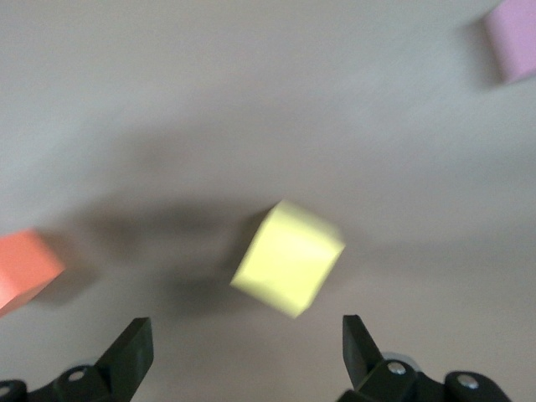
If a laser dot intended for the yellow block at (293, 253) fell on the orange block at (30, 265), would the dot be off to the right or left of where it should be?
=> left
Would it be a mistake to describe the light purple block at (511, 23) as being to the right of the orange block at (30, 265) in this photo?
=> no
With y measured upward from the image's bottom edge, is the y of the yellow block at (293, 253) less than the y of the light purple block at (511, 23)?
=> yes
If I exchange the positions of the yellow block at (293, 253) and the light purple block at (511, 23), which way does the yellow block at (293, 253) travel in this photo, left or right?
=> right
